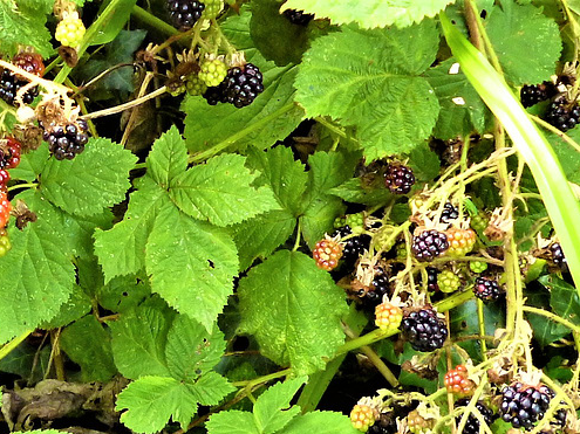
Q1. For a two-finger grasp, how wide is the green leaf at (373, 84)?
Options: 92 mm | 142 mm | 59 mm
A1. 59 mm

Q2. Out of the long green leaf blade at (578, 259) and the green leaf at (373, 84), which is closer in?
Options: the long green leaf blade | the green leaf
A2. the long green leaf blade

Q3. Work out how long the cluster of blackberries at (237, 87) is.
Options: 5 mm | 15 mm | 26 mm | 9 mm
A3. 26 mm

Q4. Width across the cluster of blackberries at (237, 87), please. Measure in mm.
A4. 17 mm.

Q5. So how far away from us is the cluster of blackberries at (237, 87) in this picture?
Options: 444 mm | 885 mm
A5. 444 mm

